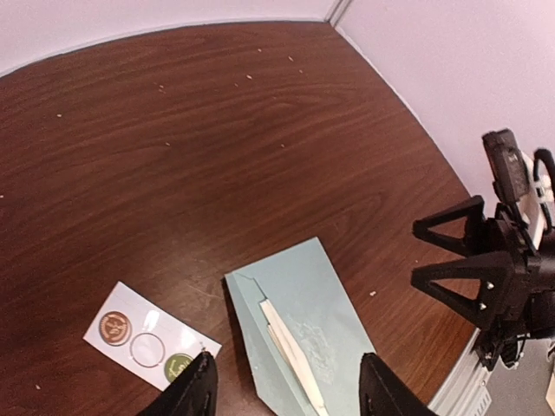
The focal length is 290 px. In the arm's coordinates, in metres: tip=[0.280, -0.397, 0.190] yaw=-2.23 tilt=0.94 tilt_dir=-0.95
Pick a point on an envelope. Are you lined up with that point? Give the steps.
Envelope: at (321, 299)
Where the gripper would land if lowered vertically: (215, 354)
Error right in the picture ≈ 0.111 m
Error up in the picture ≈ 0.064 m
Picture right, in the arm's axes = (cos(yaw), sin(yaw)) = (cos(-2.23), sin(-2.23)) = (-0.612, -0.790)
Picture up, in the arm's axes = (-sin(yaw), cos(yaw)) = (0.790, -0.612)
Move = error right × picture right + error up × picture up = 0.111 × (-0.612, -0.790) + 0.064 × (0.790, -0.612) = (-0.017, -0.127) m
Target = tip + move = (0.280, -0.397) + (-0.017, -0.127) = (0.263, -0.524) m
Distance to move = √((-0.017)² + (-0.127)²) = 0.128 m
Lined up (within 0.02 m)? 0.128 ≥ 0.02, so no
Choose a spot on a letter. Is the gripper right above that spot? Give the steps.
Letter: at (290, 347)
Where the gripper would land if lowered vertically: (215, 354)
Error right in the picture ≈ 0.075 m
Error up in the picture ≈ 0.011 m
Picture right, in the arm's axes = (cos(yaw), sin(yaw)) = (cos(-2.23), sin(-2.23)) = (-0.612, -0.790)
Picture up, in the arm's axes = (-sin(yaw), cos(yaw)) = (0.790, -0.612)
Move = error right × picture right + error up × picture up = 0.075 × (-0.612, -0.790) + 0.011 × (0.790, -0.612) = (-0.037, -0.066) m
Target = tip + move = (0.280, -0.397) + (-0.037, -0.066) = (0.243, -0.463) m
Distance to move = √((-0.037)² + (-0.066)²) = 0.076 m
Lined up (within 0.02 m)? 0.076 ≥ 0.02, so no
